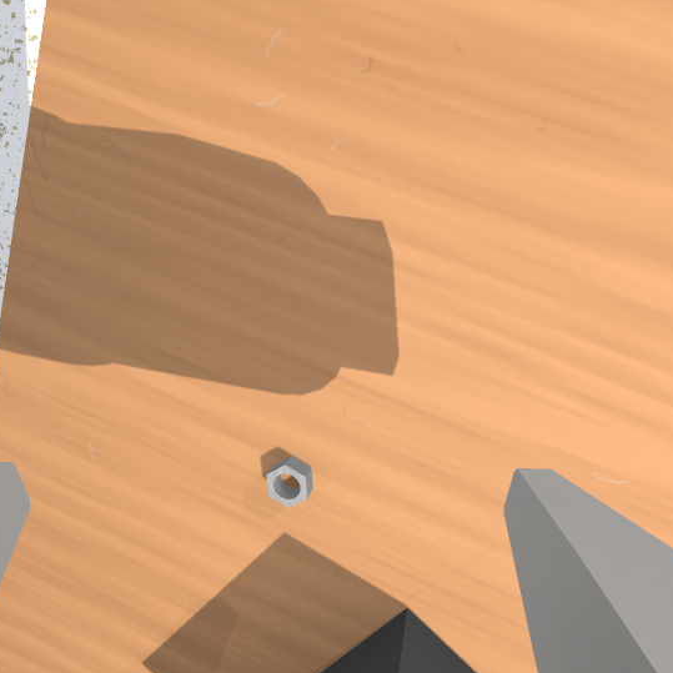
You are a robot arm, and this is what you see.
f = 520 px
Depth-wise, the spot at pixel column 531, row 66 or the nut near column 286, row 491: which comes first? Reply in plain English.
Between the spot at pixel column 531, row 66 and the nut near column 286, row 491, the lens is nearest to the spot at pixel column 531, row 66.
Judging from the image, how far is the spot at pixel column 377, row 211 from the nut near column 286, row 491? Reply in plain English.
Taking depth into account, the spot at pixel column 377, row 211 and the nut near column 286, row 491 are 9.2 centimeters apart.
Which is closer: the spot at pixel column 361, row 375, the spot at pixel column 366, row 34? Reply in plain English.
The spot at pixel column 361, row 375 and the spot at pixel column 366, row 34 differ in depth, and the closer of them is the spot at pixel column 366, row 34.
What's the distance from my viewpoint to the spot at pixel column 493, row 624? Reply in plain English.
By my estimate, the spot at pixel column 493, row 624 is 16.4 centimeters from the camera.
